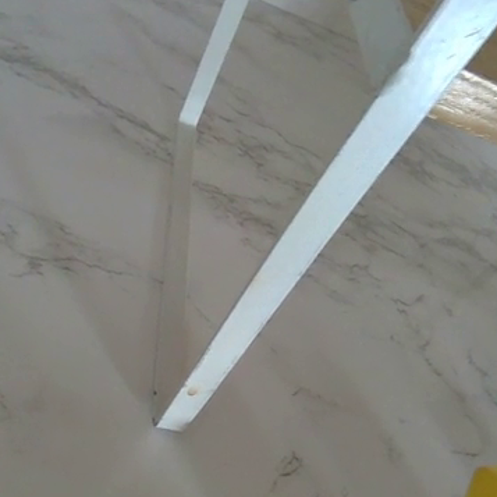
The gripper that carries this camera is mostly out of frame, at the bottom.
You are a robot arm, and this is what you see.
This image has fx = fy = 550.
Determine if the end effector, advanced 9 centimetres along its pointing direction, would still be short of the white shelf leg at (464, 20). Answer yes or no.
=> No.
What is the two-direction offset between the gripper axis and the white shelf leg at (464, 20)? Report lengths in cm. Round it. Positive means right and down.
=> 4, -7
